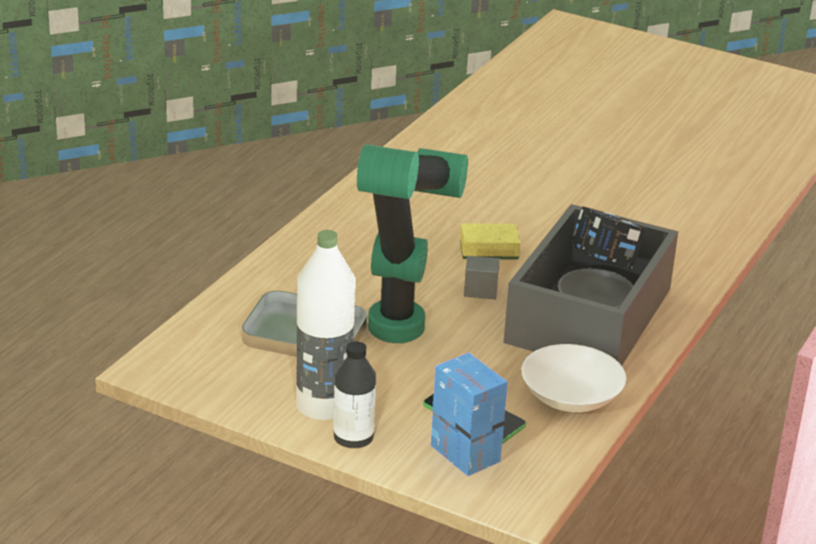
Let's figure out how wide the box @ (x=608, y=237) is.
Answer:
0.3 ft
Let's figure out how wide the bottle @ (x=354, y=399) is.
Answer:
0.2 ft
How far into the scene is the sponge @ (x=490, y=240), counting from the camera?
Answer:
10.4 ft
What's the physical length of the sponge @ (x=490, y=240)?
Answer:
0.4 ft
